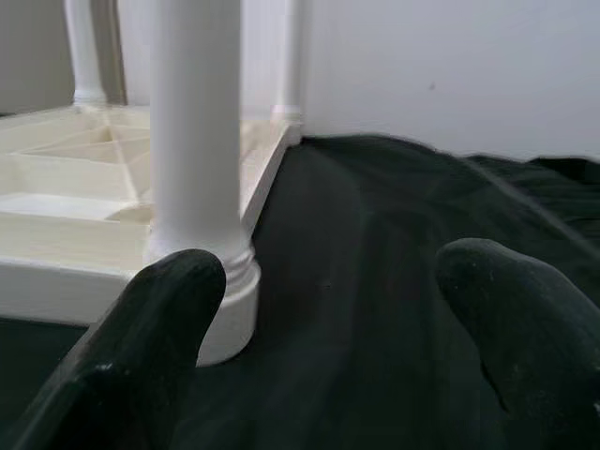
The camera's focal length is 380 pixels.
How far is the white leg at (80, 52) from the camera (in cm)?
59.3
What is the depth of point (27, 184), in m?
0.322
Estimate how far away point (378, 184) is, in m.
0.435
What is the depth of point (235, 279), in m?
0.167
